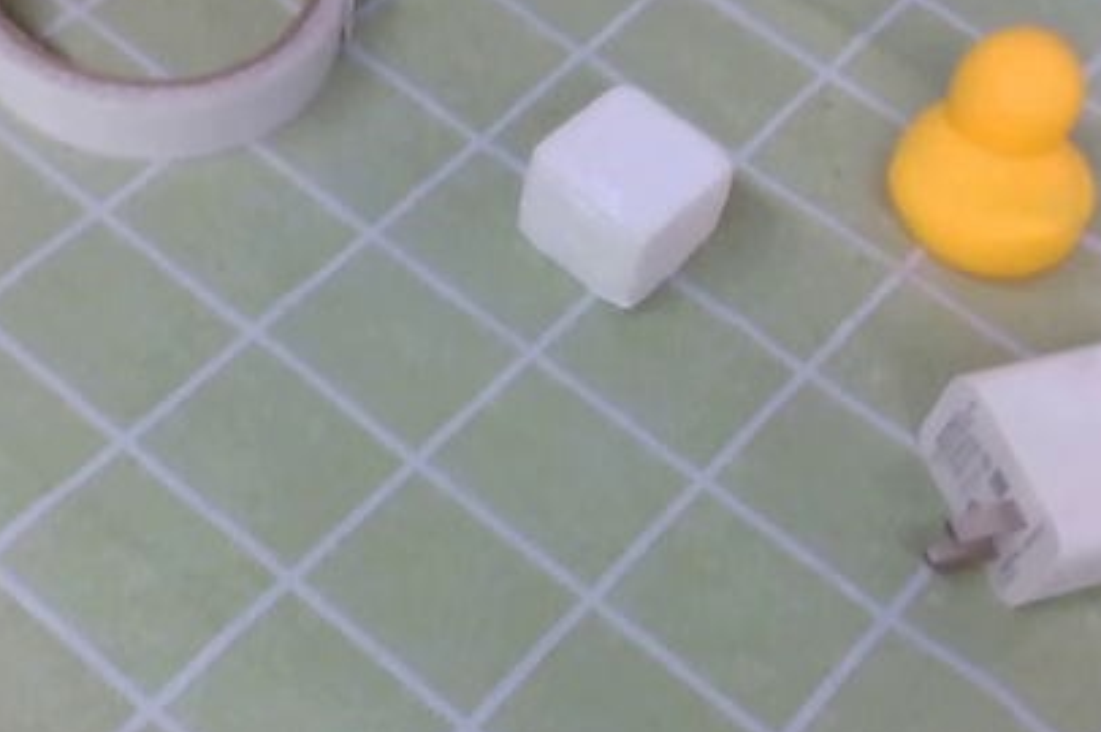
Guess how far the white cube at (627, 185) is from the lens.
0.371 meters
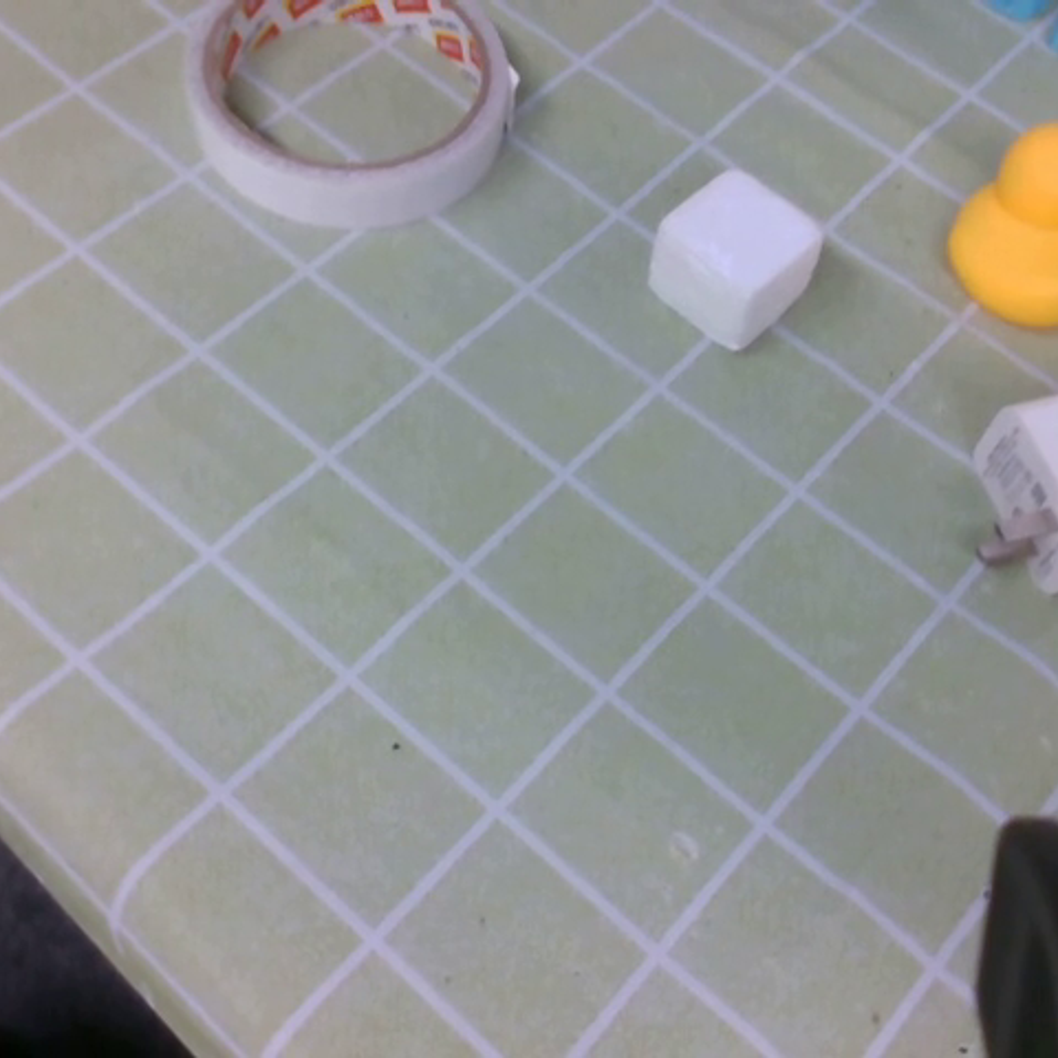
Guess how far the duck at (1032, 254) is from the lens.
0.385 meters
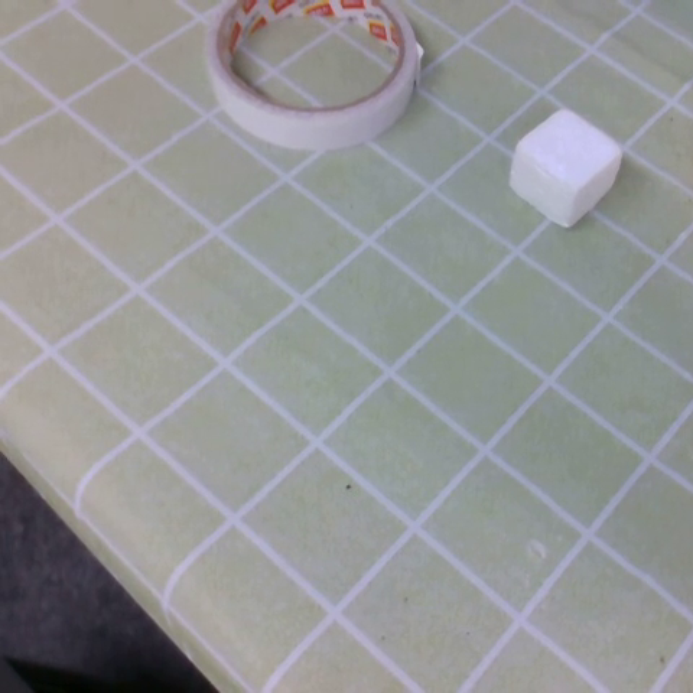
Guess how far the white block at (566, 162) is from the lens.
0.373 meters
